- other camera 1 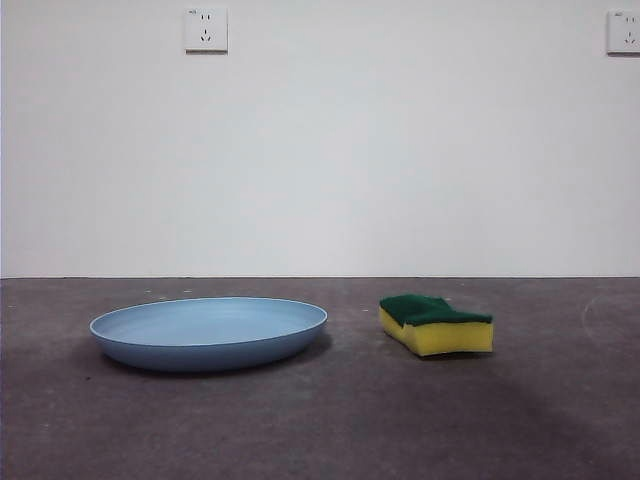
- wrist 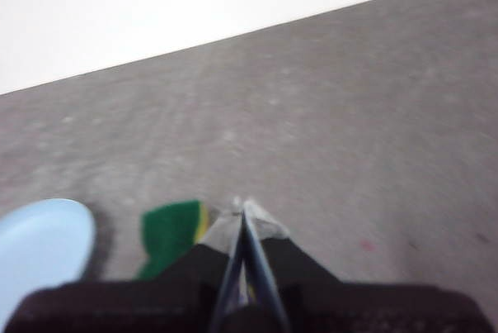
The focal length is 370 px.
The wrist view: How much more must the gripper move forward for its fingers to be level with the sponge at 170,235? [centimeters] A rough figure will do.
approximately 19 centimetres

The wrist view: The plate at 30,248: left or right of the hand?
left

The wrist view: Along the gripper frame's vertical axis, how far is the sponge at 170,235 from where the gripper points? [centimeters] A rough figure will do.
15 centimetres down

